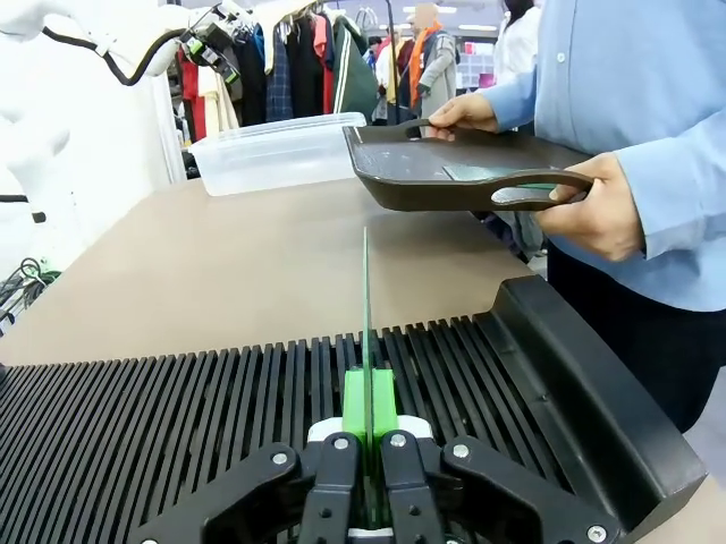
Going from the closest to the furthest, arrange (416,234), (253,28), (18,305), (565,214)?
(565,214)
(416,234)
(18,305)
(253,28)

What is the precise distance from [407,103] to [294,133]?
9.288 ft

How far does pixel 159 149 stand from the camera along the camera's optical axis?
1.797 meters

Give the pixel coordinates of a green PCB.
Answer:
(365,306)

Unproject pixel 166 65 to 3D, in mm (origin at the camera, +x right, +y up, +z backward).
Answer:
(-447, 489, -764)

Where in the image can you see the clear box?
(278, 152)

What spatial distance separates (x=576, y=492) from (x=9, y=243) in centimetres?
129.7

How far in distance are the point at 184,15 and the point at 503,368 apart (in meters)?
0.925

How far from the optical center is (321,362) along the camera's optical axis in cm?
25.4

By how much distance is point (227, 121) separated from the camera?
1.756 m

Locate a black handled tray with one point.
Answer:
[420, 181]

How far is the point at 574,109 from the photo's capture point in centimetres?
40.3

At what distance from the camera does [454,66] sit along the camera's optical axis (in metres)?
2.841

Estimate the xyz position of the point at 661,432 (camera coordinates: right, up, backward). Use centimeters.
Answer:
(13.1, -6.7, -13.8)

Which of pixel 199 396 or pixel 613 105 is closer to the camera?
pixel 199 396

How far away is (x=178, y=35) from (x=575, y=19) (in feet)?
2.416

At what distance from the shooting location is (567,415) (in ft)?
0.606

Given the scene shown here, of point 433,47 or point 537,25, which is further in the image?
point 433,47

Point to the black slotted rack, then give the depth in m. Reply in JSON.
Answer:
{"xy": [170, 415], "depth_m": 0.213}

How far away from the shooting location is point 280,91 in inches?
65.37

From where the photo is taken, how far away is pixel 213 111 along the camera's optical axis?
1.707m
